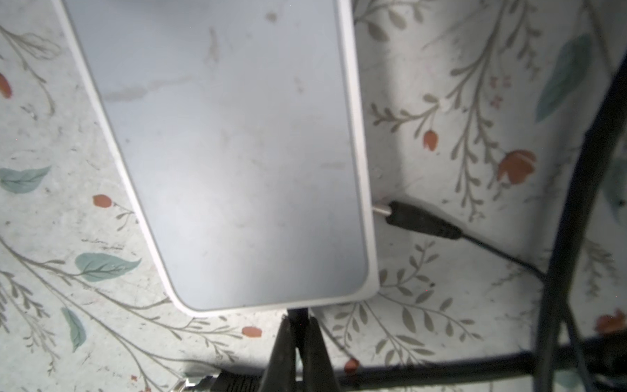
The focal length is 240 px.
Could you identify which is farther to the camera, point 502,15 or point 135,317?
point 135,317

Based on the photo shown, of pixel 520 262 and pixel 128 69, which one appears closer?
pixel 128 69

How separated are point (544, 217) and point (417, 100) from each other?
62mm

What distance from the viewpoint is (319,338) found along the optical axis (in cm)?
8.3

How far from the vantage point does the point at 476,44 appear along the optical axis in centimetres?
7.4

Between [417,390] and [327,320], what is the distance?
57mm

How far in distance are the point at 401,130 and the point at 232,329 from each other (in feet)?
0.35

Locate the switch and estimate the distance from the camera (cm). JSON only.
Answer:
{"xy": [231, 147], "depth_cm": 7.1}

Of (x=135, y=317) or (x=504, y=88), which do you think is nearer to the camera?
(x=504, y=88)

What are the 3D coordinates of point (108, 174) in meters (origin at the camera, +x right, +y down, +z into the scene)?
(-0.081, -0.008, 0.089)

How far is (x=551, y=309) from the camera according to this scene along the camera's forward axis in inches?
3.47

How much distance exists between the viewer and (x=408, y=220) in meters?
0.09

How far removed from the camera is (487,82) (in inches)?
3.03

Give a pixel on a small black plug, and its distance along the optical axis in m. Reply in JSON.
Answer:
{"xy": [299, 313], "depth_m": 0.091}

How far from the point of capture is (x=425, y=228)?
89 mm

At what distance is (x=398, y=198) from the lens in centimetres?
8.8

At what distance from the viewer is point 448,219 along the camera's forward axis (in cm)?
9.0

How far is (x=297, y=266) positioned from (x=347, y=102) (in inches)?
2.02

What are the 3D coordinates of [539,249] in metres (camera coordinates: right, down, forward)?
(0.084, 0.019, 0.093)

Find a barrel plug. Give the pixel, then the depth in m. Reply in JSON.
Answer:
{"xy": [413, 217], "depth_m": 0.089}
